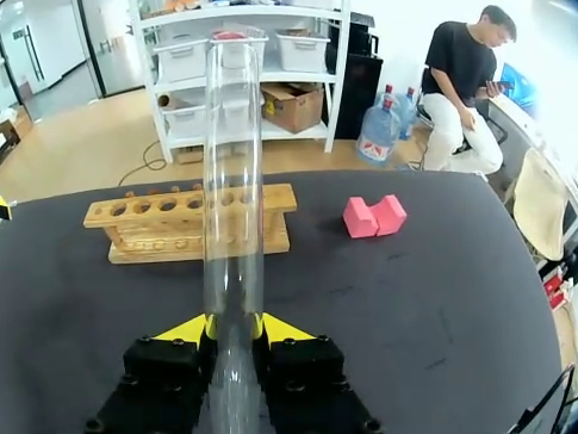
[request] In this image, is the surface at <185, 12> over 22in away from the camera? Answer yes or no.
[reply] Yes
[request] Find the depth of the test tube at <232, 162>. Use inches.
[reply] 4.0in
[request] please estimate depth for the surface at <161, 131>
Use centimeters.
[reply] 139.8cm
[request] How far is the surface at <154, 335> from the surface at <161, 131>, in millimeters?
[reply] 1508mm
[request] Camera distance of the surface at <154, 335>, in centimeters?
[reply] 22.7cm
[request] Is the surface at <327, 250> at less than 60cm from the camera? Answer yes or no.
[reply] Yes
